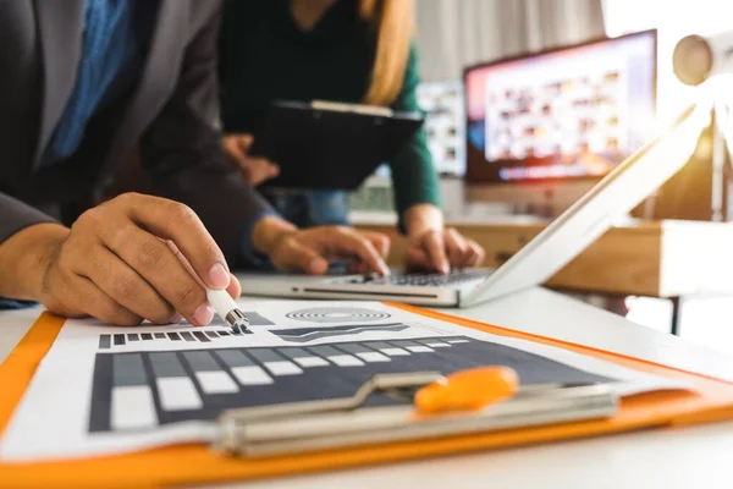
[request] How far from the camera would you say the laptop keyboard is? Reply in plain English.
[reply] Somewhere near 87.3cm.
